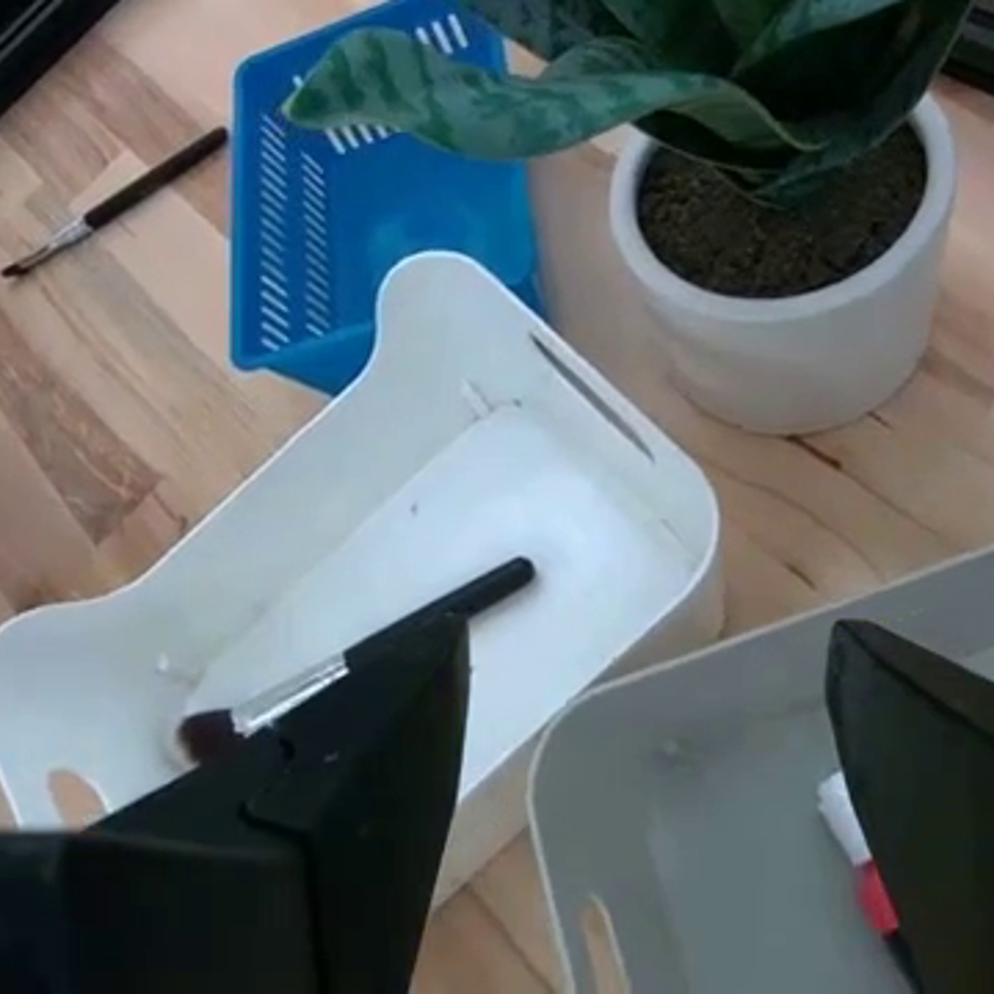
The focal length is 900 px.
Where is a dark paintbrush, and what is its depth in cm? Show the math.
Position in the image: (200, 727)
Endpoints: (182, 748), (526, 559)
Span in pixels = √((526 − 182)² + (748 − 559)²) = 393 px
Actual span ≈ 13.3 cm
Depth = focal length × actual span ÷ span in pixels = 900 × 13.3 ÷ 393 = 30.5 cm
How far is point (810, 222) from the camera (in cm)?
24.7
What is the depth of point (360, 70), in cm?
11.0
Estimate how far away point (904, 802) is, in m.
0.086
